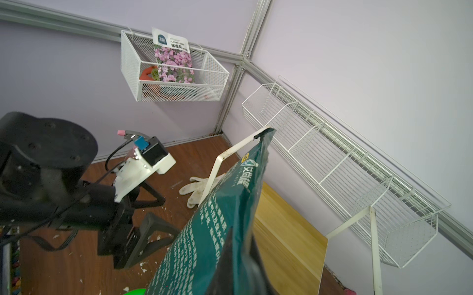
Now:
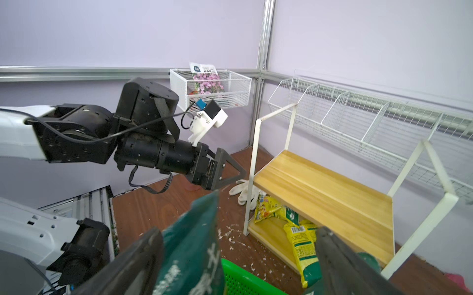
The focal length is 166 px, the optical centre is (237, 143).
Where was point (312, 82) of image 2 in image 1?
[292, 97]
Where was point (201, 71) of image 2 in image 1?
[167, 45]
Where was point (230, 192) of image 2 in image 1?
[180, 191]
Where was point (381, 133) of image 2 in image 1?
[337, 168]
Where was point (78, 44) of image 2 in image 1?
out of view
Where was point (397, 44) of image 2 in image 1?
[381, 94]
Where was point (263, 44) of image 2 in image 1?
[253, 28]
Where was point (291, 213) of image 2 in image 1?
hidden
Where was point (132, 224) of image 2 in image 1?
hidden
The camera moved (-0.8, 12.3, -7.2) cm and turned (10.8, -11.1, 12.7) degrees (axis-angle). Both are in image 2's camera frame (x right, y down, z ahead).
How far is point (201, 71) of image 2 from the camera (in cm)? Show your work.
Match in image 1: (167, 45)
Lens distortion: small, but non-square pixels can throw off triangulation
Depth by eye ≈ 61.8 cm
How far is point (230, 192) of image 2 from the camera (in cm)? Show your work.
Match in image 1: (180, 191)
Lens distortion: small
Without the rotation = (180, 191) rotated by (-10.8, 11.1, -12.7) degrees = (227, 233)
Shift in y = 233 - 192 = 41 px
Pixels from centre = 233 - 143 = 90 px
Depth = (focal length · move down - pixels from centre · move ahead) / shift = (166 · 12.3 - 90 · (-7.2)) / 41 = (2041.8 - (-648)) / 41 = 2689.8 / 41 = 65.6 cm
